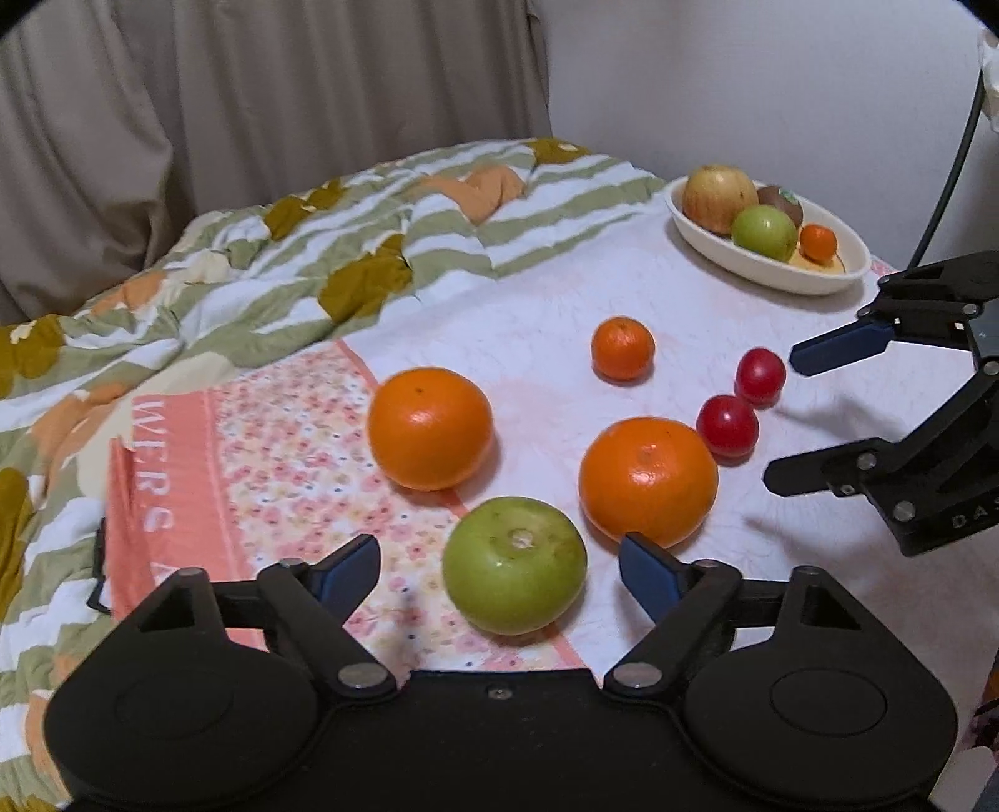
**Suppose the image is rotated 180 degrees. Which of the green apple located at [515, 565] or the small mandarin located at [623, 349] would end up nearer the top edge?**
The green apple.

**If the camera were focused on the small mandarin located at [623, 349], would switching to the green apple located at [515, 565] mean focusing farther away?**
No.

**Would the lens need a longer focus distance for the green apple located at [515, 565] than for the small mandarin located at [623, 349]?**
No.

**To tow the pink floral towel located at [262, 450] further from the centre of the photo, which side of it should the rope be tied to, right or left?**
Left.

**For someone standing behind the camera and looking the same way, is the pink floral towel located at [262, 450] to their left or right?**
Left.

